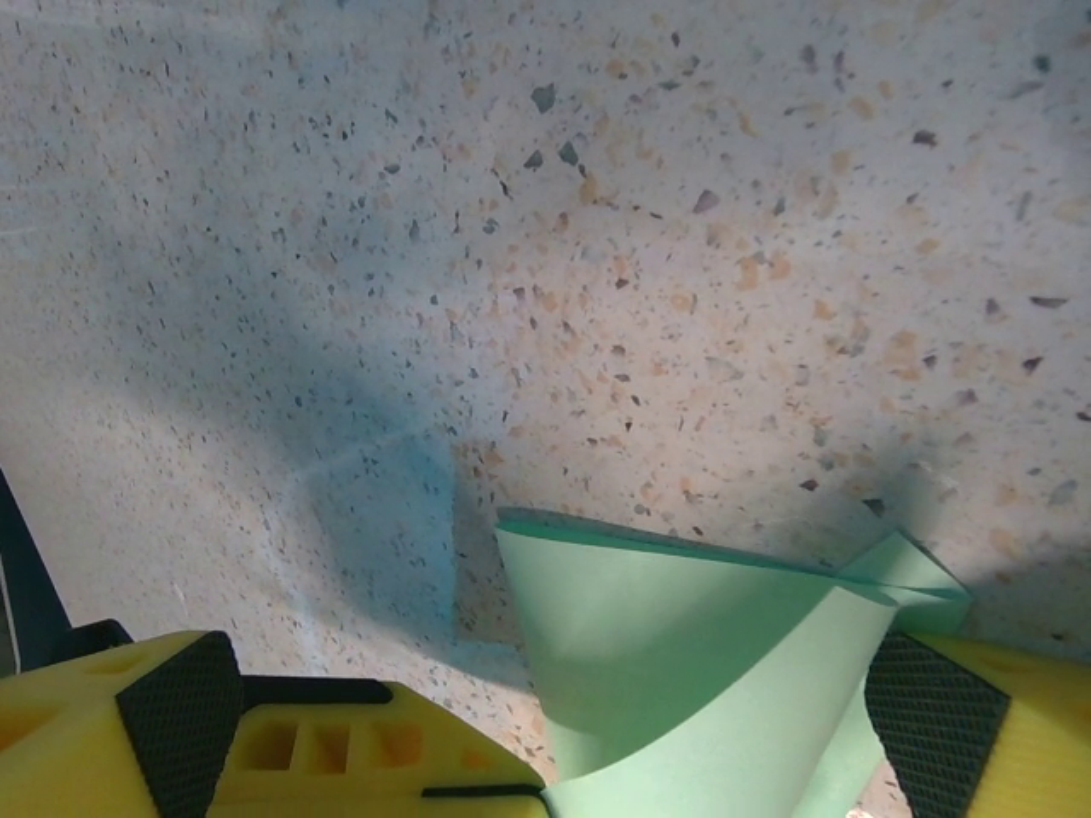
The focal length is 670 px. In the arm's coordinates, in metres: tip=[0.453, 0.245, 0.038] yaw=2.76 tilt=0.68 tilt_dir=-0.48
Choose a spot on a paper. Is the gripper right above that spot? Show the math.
Paper: pixel (699, 672)
Where the gripper would land: (655, 574)
Gap right in the picture ≈ 0.009 m
Gap up in the picture ≈ -0.016 m
Picture right, in the arm's axes = (cos(yaw), sin(yaw)) = (cos(2.76), sin(2.76)) = (-0.928, 0.372)
Picture up, in the arm's axes = (-sin(yaw), cos(yaw)) = (-0.372, -0.928)
Move = gap right × picture right + gap up × picture up = 0.009 × (-0.928, 0.372) + (-0.016) × (-0.372, -0.928) = (-0.002, 0.018) m
Target = tip + move = (0.453, 0.245) + (-0.002, 0.018) = (0.451, 0.263) m
Length of the move = √((-0.002)² + 0.018²) = 0.018 m
Lined up (within 0.02 m)? 0.018 < 0.02, so yes
